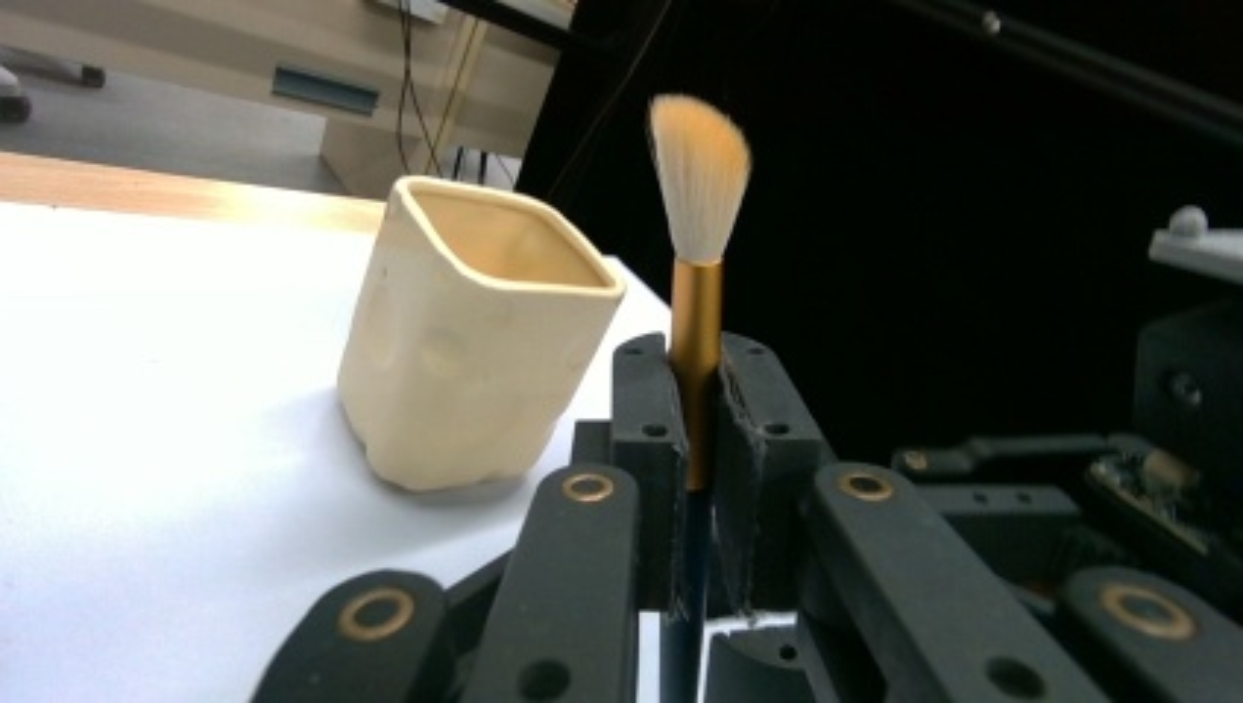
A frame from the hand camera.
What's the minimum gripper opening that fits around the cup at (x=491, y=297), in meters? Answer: 0.096
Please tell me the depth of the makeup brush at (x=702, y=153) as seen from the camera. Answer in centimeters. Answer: 8.7
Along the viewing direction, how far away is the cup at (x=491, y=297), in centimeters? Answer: 21.1
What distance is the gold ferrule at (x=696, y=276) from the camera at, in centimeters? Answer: 9.3
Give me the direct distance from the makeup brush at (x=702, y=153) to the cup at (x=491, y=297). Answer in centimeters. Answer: 13.6
